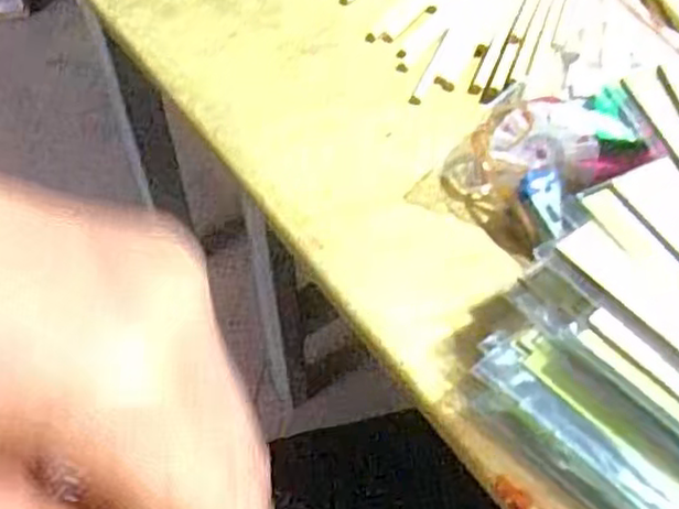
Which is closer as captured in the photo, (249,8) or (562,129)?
(562,129)

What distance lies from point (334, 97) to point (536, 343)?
15.4cm

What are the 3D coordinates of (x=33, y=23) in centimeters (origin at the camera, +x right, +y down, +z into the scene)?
(-54.5, -41.2, 142.4)

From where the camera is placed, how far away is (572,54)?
32.2 cm

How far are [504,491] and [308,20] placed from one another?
231 millimetres

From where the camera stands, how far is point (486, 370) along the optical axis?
0.226m

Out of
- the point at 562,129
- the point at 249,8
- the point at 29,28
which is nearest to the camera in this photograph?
the point at 562,129

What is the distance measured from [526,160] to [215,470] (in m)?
0.181

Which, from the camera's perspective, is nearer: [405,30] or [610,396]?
[610,396]

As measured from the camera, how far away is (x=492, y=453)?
24.0 centimetres

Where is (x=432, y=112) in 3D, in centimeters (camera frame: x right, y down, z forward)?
(3.9, -6.0, 33.1)

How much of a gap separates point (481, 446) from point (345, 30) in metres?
0.205

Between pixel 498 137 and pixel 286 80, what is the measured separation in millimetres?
100

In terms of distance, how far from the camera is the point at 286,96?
0.335 m

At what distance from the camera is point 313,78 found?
0.341m

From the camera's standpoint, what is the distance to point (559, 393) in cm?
21.9

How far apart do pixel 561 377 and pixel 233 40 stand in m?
0.220

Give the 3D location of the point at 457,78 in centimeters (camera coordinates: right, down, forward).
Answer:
(5.1, -7.6, 33.8)

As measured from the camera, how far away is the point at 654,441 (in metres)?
0.213

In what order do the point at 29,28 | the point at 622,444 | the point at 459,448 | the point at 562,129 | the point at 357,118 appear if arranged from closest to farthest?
the point at 622,444, the point at 459,448, the point at 562,129, the point at 357,118, the point at 29,28

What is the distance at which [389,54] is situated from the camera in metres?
0.351

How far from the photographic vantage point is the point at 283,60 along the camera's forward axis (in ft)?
1.144

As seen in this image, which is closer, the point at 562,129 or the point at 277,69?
the point at 562,129
